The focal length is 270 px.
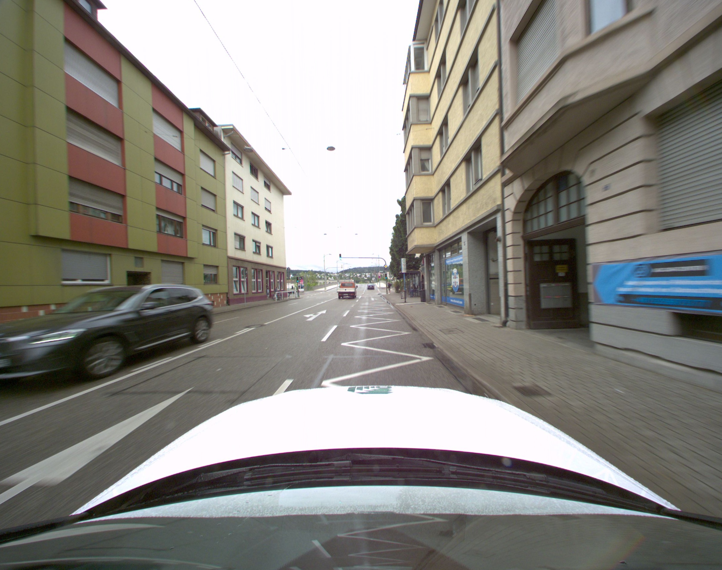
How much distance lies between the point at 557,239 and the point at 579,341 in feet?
10.0

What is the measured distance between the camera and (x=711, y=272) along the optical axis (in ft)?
10.6

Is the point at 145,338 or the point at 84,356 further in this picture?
the point at 145,338

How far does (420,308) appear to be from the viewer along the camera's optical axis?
15204mm

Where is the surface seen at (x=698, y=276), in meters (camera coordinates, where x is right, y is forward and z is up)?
(4.14, 3.36, 0.09)

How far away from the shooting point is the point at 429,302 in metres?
18.4

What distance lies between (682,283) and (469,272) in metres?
7.75

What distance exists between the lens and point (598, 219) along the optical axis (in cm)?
477

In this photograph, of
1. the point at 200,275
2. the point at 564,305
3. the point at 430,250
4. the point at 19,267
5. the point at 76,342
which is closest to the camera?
the point at 76,342

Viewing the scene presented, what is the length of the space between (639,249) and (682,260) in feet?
2.02

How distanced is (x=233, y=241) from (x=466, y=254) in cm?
2218

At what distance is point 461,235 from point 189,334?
1060 centimetres

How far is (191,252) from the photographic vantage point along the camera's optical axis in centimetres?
1900

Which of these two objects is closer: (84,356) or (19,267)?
(84,356)

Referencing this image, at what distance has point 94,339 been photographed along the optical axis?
477 cm

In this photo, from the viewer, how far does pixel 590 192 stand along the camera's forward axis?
4940 millimetres

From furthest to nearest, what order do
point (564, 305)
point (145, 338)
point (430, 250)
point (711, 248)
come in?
point (430, 250)
point (564, 305)
point (145, 338)
point (711, 248)

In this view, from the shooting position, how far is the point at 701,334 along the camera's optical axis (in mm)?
3535

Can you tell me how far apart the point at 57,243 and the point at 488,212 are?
16917mm

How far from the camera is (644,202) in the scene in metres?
4.10

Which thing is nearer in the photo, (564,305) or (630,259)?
(630,259)

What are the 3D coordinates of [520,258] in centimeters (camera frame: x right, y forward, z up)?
(443, 775, 71)

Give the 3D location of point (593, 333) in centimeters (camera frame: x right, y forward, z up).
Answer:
(419, 499, -92)
